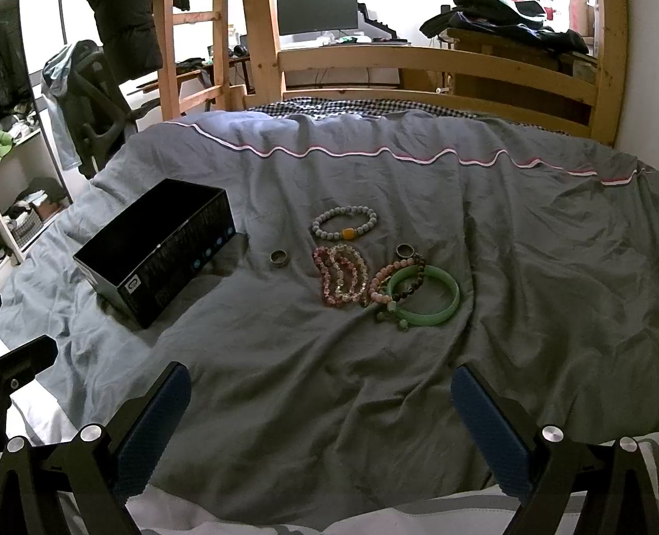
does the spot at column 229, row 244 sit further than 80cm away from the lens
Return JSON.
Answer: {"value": false}
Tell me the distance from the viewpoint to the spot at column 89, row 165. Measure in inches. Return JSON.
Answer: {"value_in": 47.7}
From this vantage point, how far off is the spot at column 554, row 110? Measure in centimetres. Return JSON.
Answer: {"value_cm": 70.5}
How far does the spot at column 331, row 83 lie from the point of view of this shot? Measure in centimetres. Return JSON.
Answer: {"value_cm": 191.5}
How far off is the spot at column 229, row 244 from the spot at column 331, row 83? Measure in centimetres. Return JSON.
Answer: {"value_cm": 197.2}
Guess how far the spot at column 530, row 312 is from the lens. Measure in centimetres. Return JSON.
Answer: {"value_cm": 23.9}
